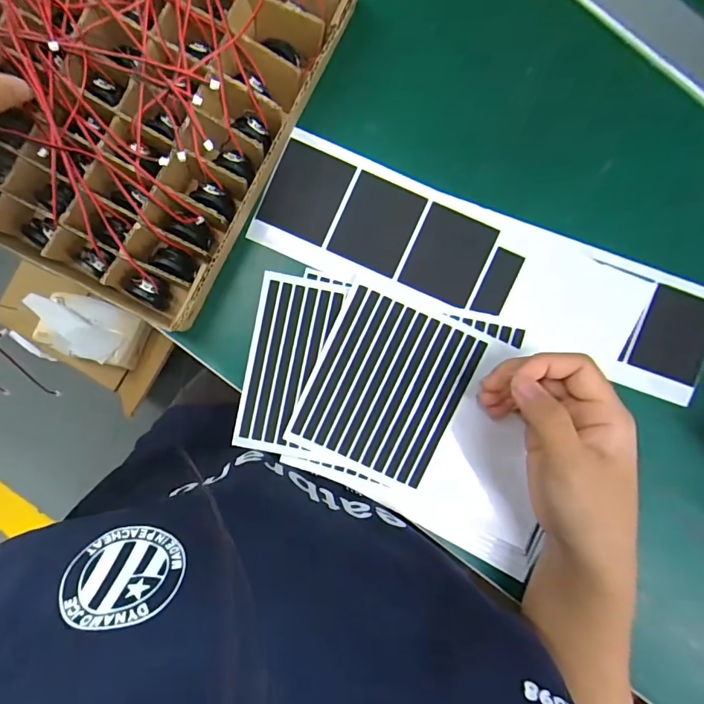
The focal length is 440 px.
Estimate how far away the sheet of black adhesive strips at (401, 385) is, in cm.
30.3
